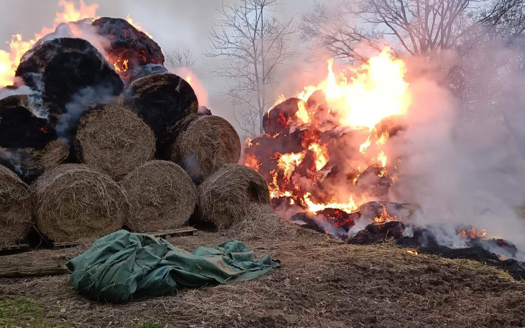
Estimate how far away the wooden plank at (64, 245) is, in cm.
576.6
